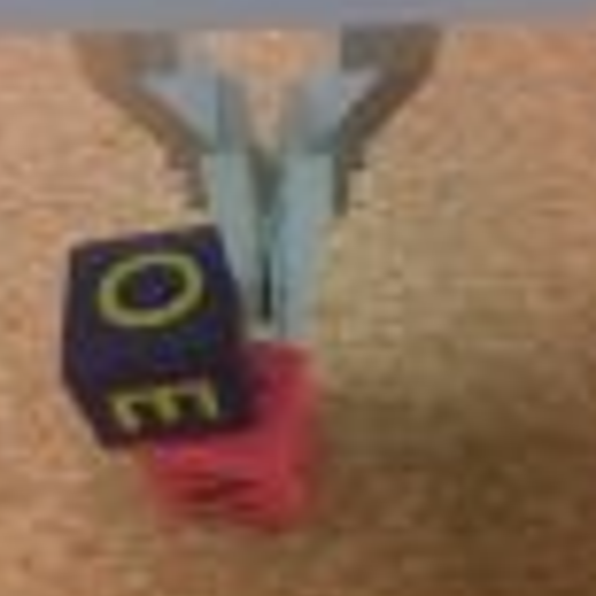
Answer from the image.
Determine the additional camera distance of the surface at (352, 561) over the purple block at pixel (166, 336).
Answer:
4.4 centimeters
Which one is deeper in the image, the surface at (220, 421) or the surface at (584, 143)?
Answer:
The surface at (584, 143)
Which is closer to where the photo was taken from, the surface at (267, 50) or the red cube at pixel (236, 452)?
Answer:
The red cube at pixel (236, 452)
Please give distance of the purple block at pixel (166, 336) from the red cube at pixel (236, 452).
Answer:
4.0 centimeters
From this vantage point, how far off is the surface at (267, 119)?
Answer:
30.2 centimeters
